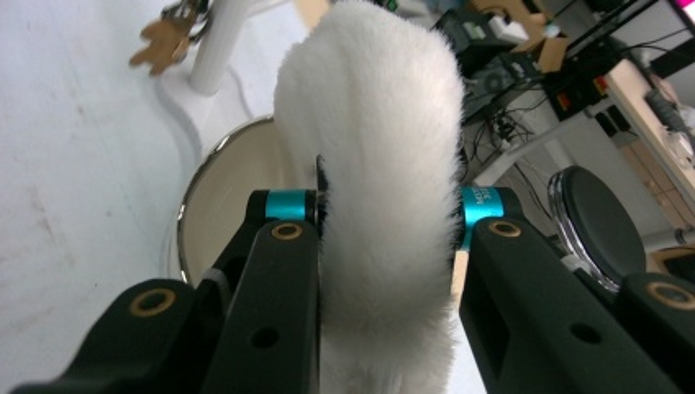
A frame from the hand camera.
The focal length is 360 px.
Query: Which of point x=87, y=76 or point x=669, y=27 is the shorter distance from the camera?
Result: Point x=87, y=76.
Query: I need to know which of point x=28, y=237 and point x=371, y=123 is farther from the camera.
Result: Point x=28, y=237.
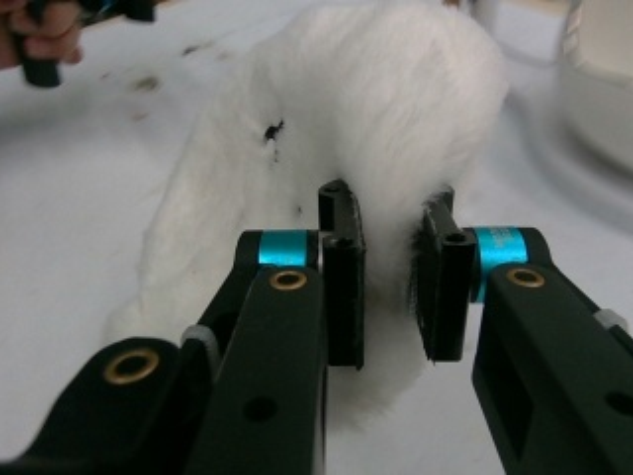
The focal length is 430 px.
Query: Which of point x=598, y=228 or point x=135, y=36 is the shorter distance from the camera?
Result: Point x=598, y=228.
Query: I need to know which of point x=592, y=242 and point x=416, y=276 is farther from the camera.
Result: Point x=592, y=242.
